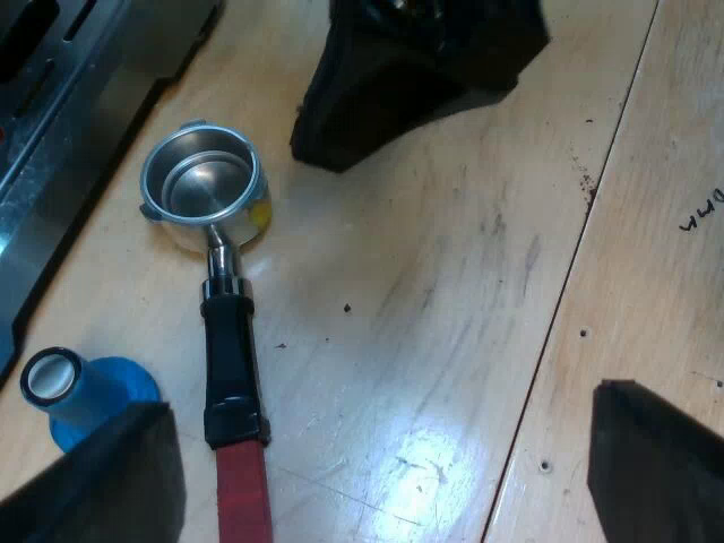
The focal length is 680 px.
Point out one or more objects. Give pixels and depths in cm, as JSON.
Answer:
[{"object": "blue tamper", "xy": [85, 396], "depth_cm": 27.6}]

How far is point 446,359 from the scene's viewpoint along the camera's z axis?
34.5 centimetres

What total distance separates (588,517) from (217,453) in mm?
171

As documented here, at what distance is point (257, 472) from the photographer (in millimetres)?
302

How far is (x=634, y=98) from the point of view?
40.2 cm

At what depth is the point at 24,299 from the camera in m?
0.33

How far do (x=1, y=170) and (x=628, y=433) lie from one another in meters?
0.31

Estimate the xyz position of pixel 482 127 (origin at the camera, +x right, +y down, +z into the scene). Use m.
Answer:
(0.064, -0.093, 0.395)

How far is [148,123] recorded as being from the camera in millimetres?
395

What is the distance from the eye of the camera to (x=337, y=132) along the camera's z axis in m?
0.22

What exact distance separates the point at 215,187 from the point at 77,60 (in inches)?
3.49

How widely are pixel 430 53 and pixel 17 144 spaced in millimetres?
235

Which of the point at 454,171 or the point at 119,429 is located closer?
the point at 119,429

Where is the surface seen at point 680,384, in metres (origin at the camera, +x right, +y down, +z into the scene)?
(0.152, 0.047, 0.340)

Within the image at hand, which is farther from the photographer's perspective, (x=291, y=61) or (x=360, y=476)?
(x=291, y=61)

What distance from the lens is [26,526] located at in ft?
0.26

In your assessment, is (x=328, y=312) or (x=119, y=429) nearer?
(x=119, y=429)

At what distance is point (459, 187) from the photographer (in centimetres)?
38.1
